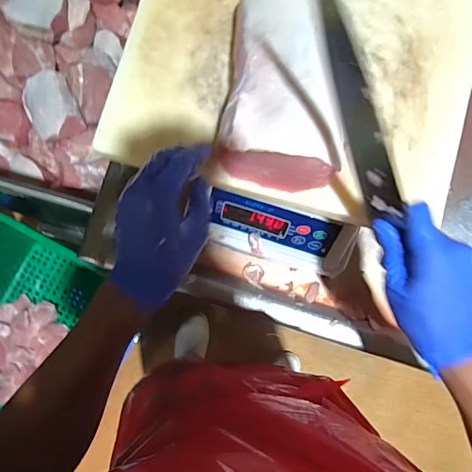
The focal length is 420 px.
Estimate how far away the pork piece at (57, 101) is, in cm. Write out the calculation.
Edge pixels: (37, 72), (68, 137)
Real size ~ 16.1 cm
Size in pixels = sqrt((68 - 37)**2 + (137 - 72)**2) = 72 px
Depth = focal length * real size / size in pixels = 420 * 16.1 / 72 = 93.9 cm
